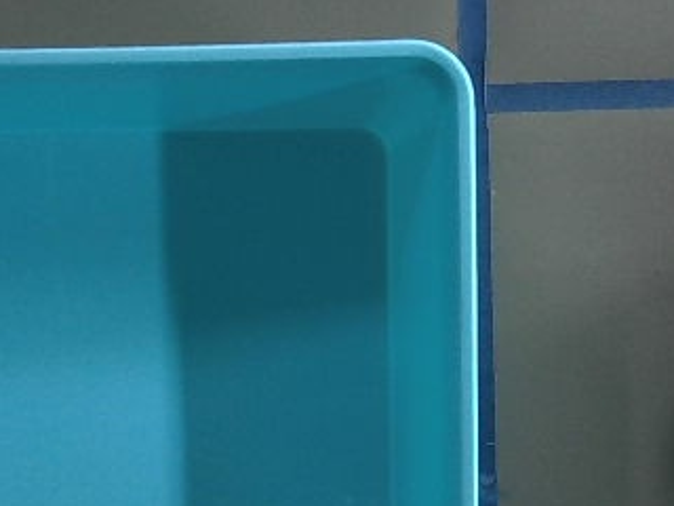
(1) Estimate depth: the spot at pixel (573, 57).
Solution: 14in.
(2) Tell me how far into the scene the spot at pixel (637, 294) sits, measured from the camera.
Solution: 14in.
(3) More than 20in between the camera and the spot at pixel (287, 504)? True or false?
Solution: False.
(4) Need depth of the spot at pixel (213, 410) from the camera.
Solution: 13in.
